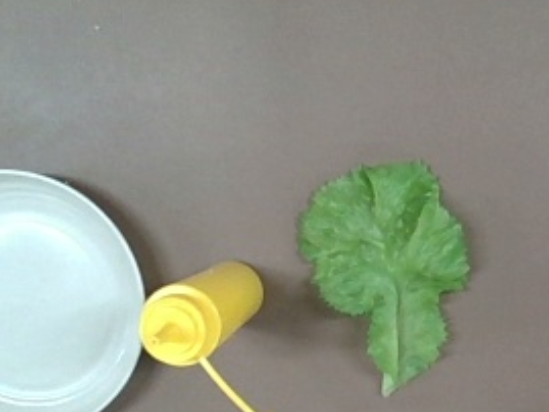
* **depth separation the yellow squeeze bottle at pixel <198, 317> to the spot at <29, 76>:** 17 cm.
* **the green lettuce leaf at pixel <384, 264> range from camera:** 56 cm.
* **Euclidean distance the green lettuce leaf at pixel <384, 264> to the beige plate at pixel <11, 302>:** 29 cm.
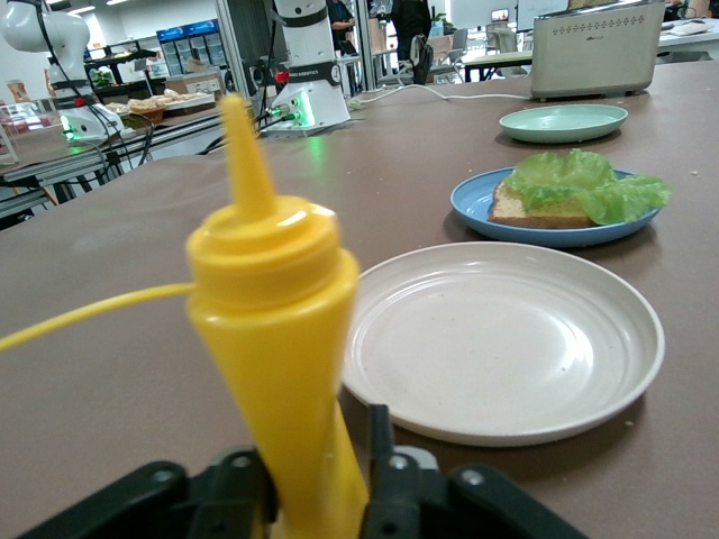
* **depth separation the green lettuce leaf at pixel <584, 183> to the spot at <333, 136>:** 55 cm.
* **the beige plate at pixel <506, 338> range from camera:** 28 cm.
* **Euclidean distance the beige plate at pixel <506, 338> to the yellow squeeze bottle at pixel <275, 316>:** 23 cm.
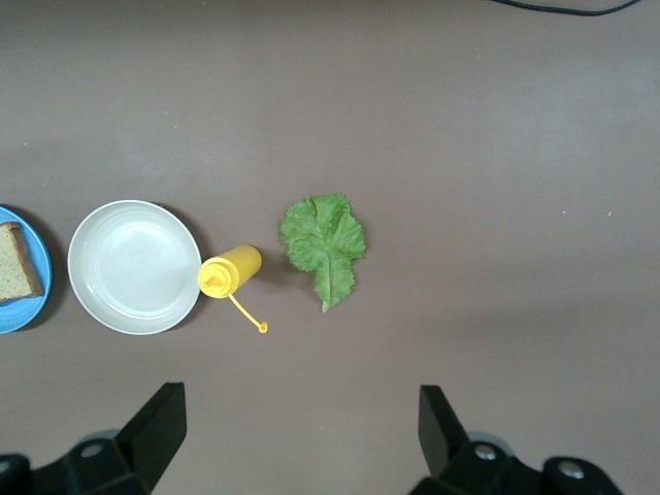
* **depth separation the yellow squeeze bottle at pixel <229, 273> to the beige plate at pixel <134, 267>:** 15 cm.
* **the spot at <602, 197> range from camera:** 56 cm.
* **Euclidean distance the beige plate at pixel <134, 267> to the yellow squeeze bottle at pixel <229, 273>:** 23 cm.
